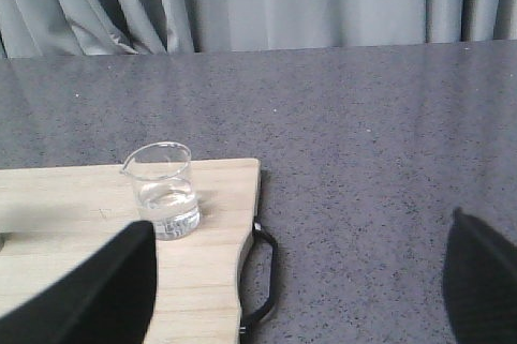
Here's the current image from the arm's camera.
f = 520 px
Hit the cup from its right side, as seen in the image: would it move toward the picture's middle? Return JSON. -> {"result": "no"}
In the camera image, the black handle is present on which side of the cup: left or right? Return JSON. -> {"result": "right"}
